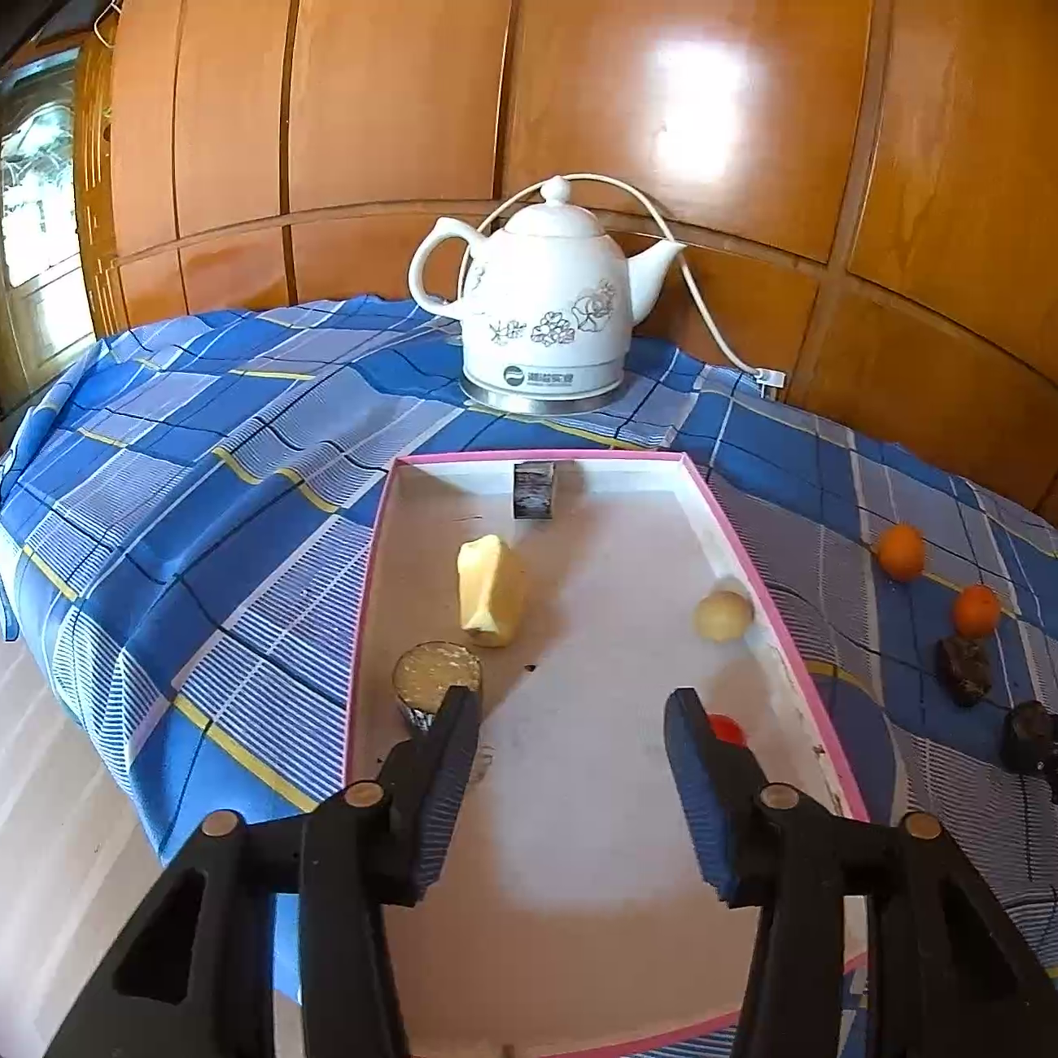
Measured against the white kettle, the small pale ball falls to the right in the image.
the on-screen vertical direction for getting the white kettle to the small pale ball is down
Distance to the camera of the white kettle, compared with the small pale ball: farther.
